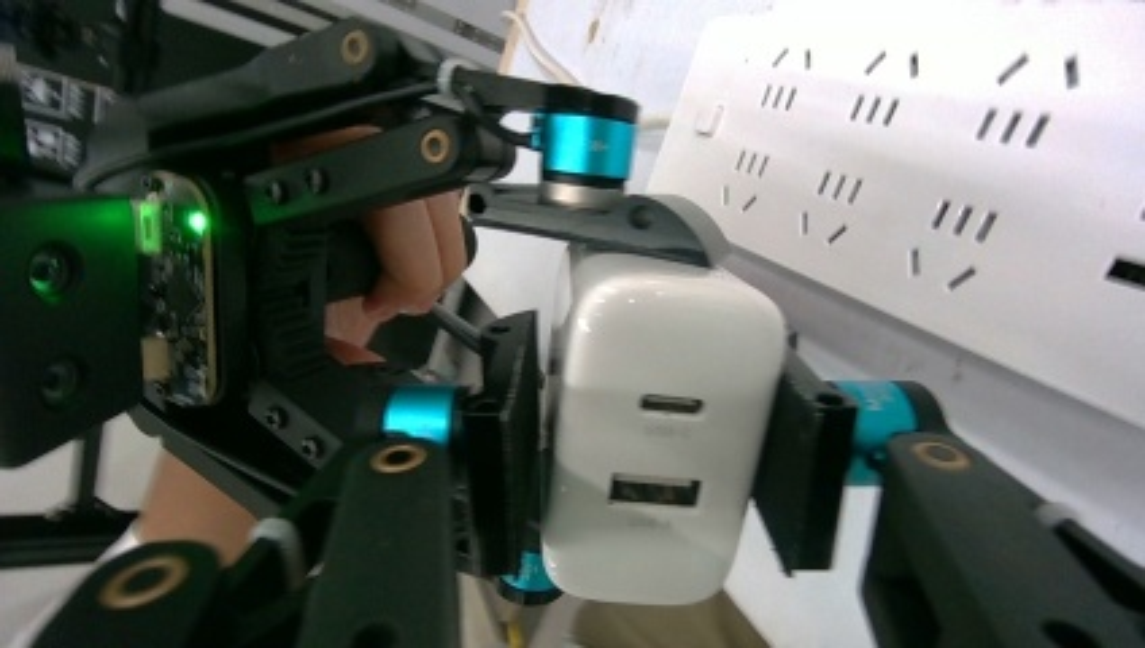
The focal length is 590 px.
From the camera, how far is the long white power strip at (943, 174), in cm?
approx. 16.2 centimeters
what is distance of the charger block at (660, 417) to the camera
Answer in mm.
approx. 62 millimeters
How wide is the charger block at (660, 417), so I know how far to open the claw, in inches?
approx. 0.9 inches
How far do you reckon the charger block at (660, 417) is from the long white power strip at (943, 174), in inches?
approx. 5.8 inches
